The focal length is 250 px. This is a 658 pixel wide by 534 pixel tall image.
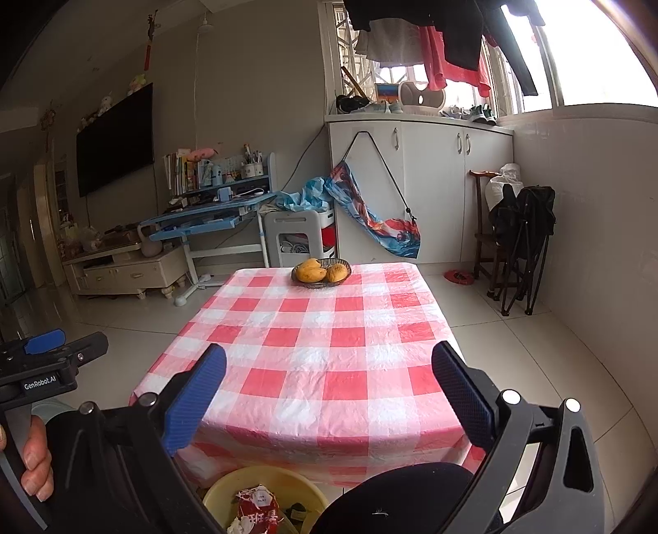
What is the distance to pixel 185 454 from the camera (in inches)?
11.89

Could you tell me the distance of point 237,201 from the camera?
1.161 meters

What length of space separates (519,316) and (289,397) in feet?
4.159

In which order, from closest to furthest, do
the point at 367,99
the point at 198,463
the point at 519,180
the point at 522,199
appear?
the point at 198,463 < the point at 522,199 < the point at 519,180 < the point at 367,99

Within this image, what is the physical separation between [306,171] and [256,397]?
147.1 cm

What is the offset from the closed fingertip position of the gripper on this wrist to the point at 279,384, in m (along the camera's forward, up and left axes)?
(0.183, -0.110, 0.068)

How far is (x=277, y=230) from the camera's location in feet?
4.668

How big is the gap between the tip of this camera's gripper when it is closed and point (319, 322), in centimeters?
32.5

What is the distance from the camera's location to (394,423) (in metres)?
0.237

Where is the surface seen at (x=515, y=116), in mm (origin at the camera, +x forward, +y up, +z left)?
(1031, 1010, -1187)

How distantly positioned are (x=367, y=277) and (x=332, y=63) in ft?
5.256

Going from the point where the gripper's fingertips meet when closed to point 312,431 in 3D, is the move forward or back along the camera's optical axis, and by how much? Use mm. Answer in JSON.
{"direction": "forward", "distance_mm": 110}

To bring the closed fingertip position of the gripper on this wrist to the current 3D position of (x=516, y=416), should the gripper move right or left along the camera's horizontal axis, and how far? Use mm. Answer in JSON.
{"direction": "right", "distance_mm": 58}

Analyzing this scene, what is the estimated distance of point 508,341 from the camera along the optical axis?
2.906ft

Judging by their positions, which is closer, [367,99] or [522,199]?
[522,199]

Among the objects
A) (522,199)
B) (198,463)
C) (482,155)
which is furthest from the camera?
(482,155)

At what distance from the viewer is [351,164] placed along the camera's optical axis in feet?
4.177

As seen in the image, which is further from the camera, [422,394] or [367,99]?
[367,99]

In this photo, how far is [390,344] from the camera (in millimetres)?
373

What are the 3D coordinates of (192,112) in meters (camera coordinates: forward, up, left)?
(1.321, 1.158, 0.971)

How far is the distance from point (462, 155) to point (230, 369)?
60.03 inches

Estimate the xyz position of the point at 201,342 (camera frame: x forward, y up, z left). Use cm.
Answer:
(40.0, -11.9, 22.7)

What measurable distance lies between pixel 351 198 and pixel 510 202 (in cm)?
83.5

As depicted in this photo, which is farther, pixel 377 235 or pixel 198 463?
pixel 377 235

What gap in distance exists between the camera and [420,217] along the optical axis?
4.516 feet

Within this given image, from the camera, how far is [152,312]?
1.337 metres

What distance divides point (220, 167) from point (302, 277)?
1.331 metres
